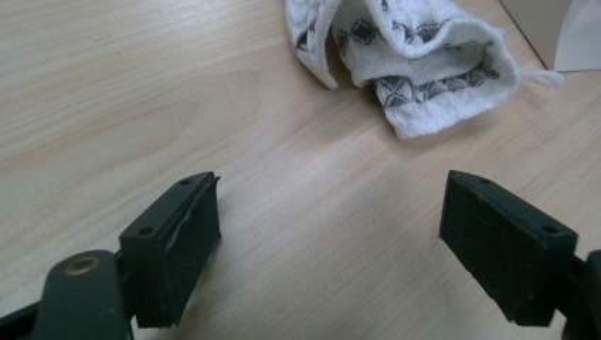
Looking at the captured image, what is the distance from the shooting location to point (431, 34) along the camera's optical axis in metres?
0.122

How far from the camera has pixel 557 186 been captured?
136mm

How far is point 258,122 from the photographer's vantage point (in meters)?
0.127

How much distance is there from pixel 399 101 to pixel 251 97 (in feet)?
0.201

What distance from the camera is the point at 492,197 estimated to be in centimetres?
7.5

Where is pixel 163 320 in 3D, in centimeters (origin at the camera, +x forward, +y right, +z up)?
(6.4, -2.9, -3.2)

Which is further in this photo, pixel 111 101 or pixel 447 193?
pixel 111 101

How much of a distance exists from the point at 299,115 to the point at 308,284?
0.068 meters

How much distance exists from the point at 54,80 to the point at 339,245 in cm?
12.9

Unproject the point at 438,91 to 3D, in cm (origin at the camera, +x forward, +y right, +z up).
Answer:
(12.8, 5.8, 3.3)

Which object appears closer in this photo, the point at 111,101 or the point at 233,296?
the point at 233,296

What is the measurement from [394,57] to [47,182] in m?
0.132

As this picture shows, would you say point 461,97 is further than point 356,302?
Yes

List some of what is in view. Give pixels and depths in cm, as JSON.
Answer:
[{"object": "cloth", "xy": [411, 54], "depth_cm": 11.3}]

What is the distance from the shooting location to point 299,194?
11.7 cm

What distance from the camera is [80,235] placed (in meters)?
0.100

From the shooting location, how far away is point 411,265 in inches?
4.40

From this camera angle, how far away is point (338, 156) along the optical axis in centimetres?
12.6
